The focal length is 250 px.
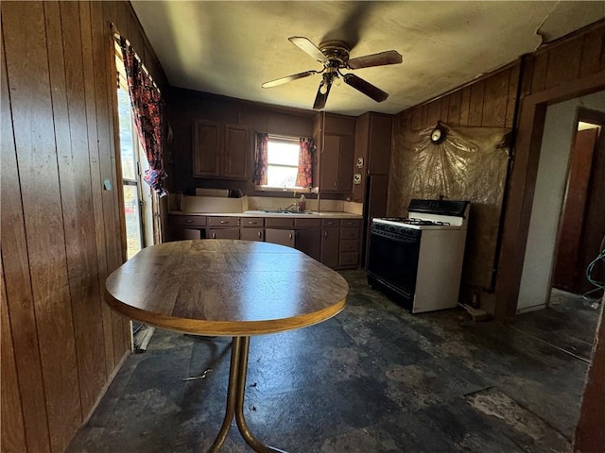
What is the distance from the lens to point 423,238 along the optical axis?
2.60 m

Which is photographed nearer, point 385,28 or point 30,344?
point 30,344

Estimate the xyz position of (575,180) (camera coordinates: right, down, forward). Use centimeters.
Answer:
(359, -60, 335)

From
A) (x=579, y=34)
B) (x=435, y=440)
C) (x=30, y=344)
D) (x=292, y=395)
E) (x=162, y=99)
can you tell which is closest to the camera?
(x=30, y=344)

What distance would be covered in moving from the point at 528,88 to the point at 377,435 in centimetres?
301

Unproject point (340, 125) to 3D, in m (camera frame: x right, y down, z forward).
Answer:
(0.63, -1.66, 4.16)

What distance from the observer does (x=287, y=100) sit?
11.9 feet

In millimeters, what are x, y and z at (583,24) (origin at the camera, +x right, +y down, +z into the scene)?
(2033, -1466, 1840)

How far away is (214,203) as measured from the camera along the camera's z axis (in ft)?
11.9

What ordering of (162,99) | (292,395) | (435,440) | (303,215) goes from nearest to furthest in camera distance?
(435,440) < (292,395) < (162,99) < (303,215)

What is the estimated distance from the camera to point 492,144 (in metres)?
2.58

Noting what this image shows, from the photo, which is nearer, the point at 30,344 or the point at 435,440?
the point at 30,344

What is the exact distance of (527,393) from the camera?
161cm

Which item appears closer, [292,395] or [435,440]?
[435,440]

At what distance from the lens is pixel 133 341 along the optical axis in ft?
6.23

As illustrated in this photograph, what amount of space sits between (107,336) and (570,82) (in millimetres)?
3751

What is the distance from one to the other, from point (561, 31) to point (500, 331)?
2508mm

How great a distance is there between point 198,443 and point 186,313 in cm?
92

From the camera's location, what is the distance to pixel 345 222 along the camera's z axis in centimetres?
398

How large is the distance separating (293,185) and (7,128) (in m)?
3.63

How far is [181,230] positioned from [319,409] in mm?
2653

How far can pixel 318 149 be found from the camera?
419 cm

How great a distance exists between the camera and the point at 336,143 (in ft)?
13.7
